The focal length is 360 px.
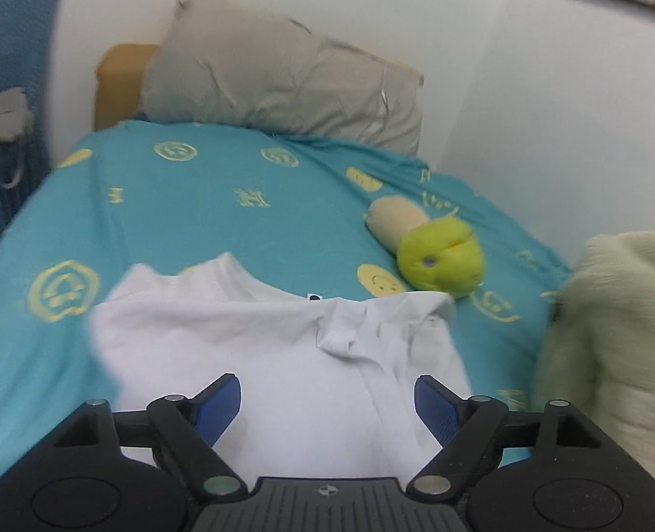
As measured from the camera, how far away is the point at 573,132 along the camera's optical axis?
0.722 m

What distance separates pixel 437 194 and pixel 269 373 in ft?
2.115

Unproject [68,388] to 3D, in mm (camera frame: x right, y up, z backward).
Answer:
(-178, -80, -187)

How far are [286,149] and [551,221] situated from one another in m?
0.685

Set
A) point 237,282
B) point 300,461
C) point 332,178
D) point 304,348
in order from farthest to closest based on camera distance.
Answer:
point 332,178, point 237,282, point 304,348, point 300,461

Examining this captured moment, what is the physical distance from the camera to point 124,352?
18.7cm

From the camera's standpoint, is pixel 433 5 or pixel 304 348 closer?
pixel 304 348

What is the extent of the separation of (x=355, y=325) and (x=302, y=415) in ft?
0.295

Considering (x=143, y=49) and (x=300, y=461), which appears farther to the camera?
(x=143, y=49)

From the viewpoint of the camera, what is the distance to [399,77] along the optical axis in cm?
83.9

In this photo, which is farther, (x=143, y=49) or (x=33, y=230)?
(x=143, y=49)

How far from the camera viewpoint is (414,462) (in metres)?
0.206

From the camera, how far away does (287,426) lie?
20.2 cm

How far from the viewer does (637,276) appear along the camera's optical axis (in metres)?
0.188

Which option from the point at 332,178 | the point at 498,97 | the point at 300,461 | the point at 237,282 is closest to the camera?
the point at 300,461

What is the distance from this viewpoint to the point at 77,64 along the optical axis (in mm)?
667

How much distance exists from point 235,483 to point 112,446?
0.109 ft

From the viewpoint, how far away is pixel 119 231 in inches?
13.75

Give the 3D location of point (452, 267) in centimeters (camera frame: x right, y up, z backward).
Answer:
(15.2, 0.0, -42.0)

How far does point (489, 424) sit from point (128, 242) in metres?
0.371

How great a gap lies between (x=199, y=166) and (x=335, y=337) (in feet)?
1.335

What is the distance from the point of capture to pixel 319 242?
0.452m

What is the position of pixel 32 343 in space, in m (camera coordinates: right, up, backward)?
(-0.230, -0.055, -0.205)
